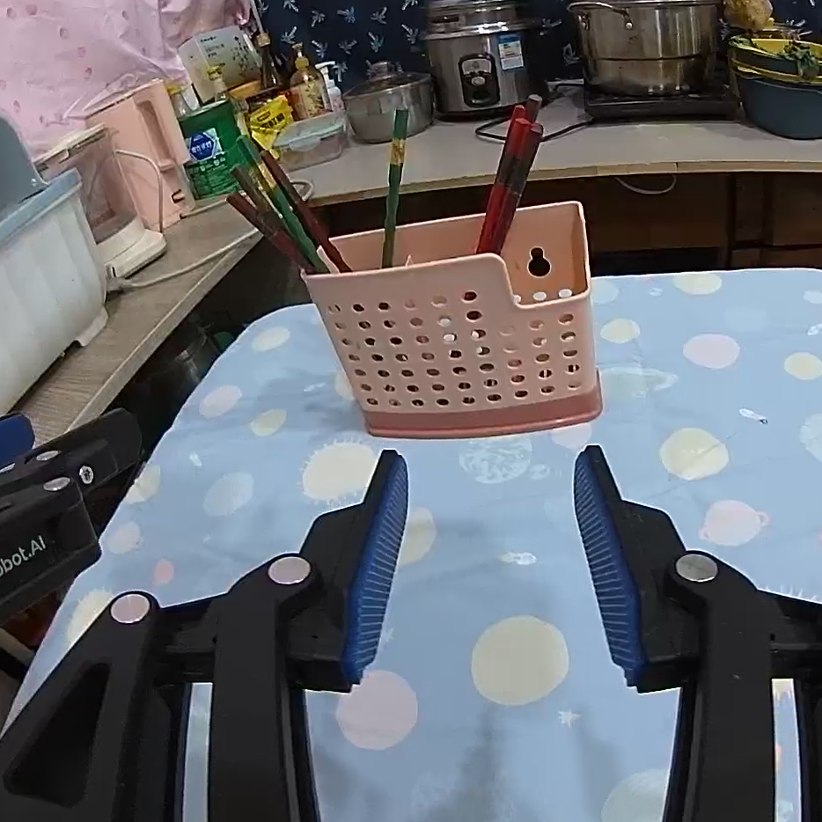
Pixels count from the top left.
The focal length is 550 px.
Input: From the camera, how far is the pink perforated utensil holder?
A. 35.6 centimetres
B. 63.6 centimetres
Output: A
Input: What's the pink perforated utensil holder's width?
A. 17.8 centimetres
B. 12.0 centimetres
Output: A
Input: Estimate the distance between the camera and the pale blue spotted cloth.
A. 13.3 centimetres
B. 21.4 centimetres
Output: B
